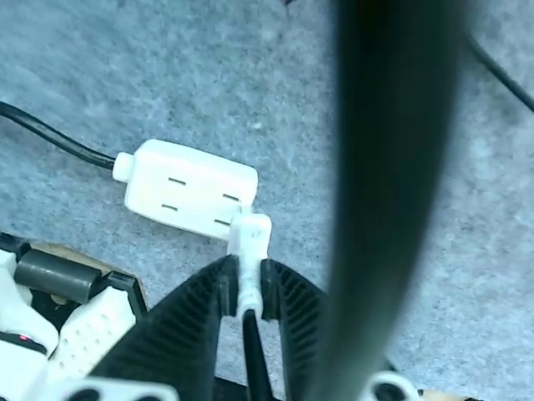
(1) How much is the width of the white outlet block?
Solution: About 3.3 centimetres across.
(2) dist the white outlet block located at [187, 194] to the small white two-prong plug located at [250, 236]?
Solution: Straight line: 3.2 centimetres.
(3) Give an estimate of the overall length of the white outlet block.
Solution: About 5.7 centimetres.
